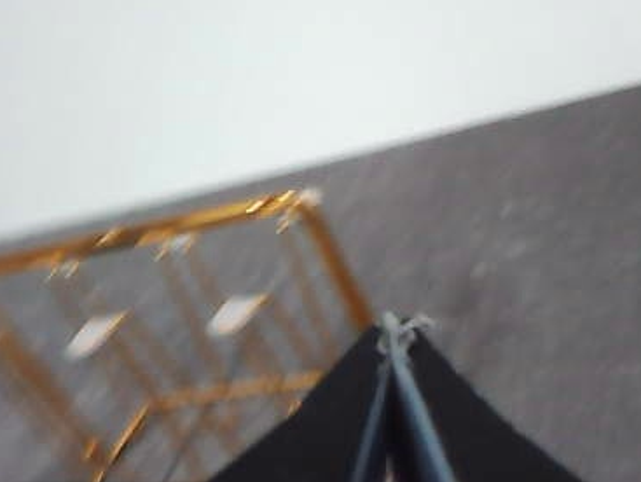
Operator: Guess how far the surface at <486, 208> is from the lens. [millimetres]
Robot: 641 millimetres
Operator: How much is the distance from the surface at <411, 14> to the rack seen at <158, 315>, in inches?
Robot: 14.5 inches
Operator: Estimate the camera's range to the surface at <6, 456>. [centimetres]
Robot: 61.3 centimetres
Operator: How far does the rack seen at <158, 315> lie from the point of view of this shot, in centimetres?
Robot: 70.9 centimetres
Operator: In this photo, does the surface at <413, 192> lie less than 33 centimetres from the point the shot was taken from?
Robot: no
